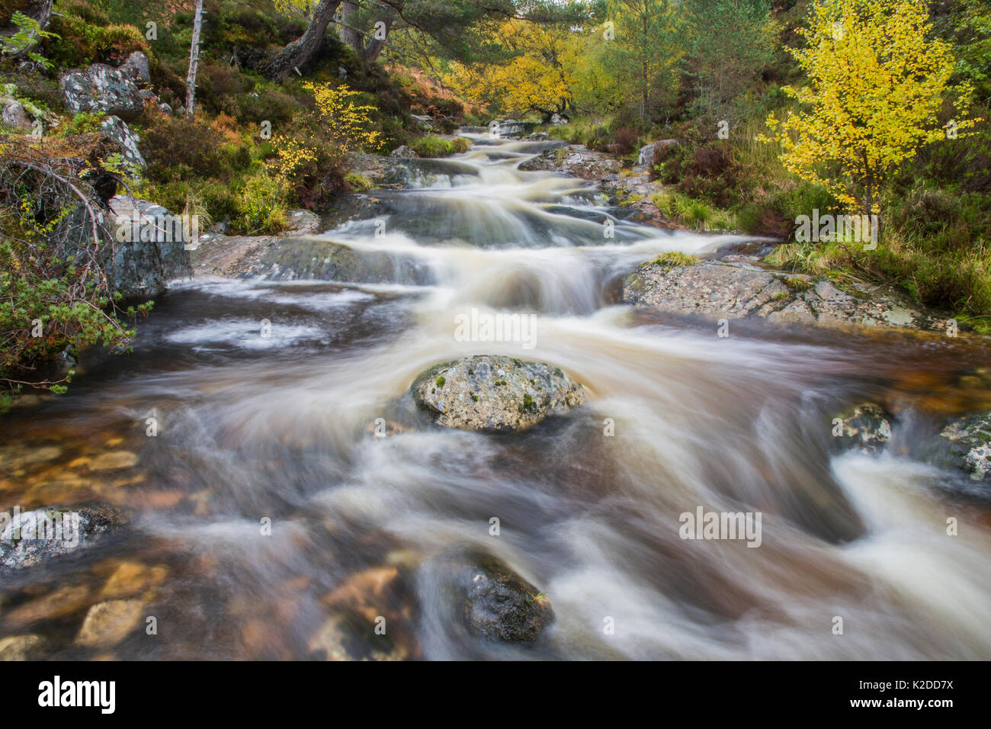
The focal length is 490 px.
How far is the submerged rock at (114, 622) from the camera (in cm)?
253.3
